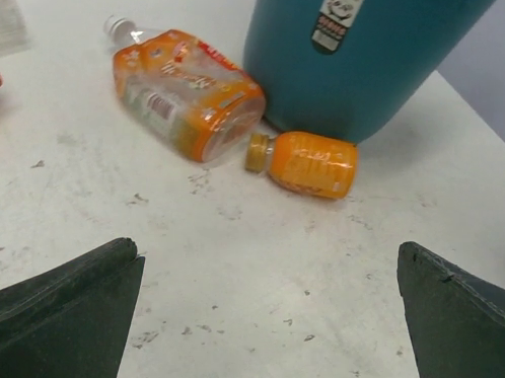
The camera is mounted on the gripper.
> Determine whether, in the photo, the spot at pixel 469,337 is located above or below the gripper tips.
The spot at pixel 469,337 appears below the gripper tips in the photo.
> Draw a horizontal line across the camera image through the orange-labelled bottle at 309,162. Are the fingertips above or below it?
In the camera image, the fingertips are below the orange-labelled bottle at 309,162.
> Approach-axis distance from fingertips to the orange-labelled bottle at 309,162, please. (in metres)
0.239 metres forward.
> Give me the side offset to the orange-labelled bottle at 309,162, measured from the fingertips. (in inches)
I'd say 1.3 inches to the right.
